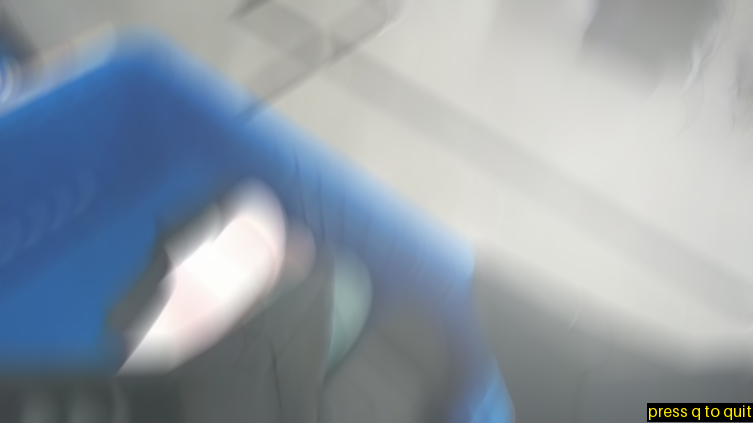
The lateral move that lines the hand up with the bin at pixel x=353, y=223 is 3 cm to the left.
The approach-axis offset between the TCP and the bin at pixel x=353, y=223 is 25 cm.
